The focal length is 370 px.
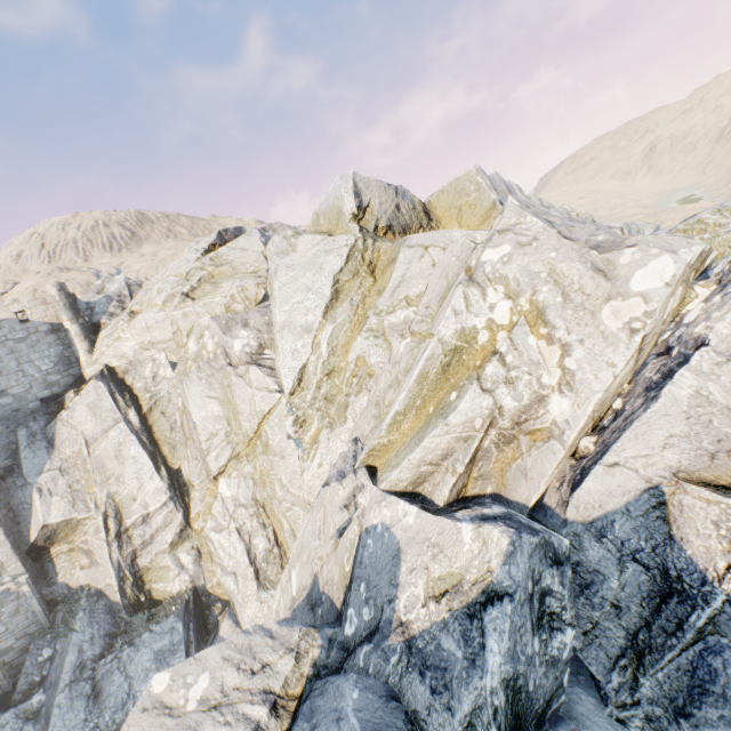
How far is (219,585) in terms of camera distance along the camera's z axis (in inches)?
689

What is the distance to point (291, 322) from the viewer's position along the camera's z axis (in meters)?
15.7

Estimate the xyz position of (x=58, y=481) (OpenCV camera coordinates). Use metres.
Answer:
(-16.70, 6.31, 19.91)

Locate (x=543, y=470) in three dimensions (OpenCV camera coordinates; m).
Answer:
(3.28, 1.93, 6.74)

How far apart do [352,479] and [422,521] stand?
302cm

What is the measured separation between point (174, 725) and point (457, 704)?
5345mm

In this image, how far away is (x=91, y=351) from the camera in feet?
74.3

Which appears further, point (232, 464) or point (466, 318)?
point (232, 464)

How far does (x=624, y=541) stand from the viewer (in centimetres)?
550

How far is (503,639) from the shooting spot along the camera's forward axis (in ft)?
15.2

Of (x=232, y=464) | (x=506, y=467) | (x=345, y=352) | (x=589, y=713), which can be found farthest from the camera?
(x=232, y=464)

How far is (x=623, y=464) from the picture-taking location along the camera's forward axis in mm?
5754

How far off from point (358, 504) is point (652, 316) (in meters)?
7.19

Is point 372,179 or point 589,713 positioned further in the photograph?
point 372,179

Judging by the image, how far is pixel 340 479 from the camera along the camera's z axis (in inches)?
400

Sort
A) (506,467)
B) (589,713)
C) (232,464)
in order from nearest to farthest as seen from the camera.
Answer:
(589,713) → (506,467) → (232,464)

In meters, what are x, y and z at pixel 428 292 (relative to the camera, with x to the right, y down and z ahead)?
(1.99, -2.27, 11.45)

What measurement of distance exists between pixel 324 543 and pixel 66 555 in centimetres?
1879

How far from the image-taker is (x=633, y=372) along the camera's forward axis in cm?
707

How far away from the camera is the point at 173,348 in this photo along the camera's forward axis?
2164 centimetres

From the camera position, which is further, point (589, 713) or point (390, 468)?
point (390, 468)

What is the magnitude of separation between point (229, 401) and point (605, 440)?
15.0m

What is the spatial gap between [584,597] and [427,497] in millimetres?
3239
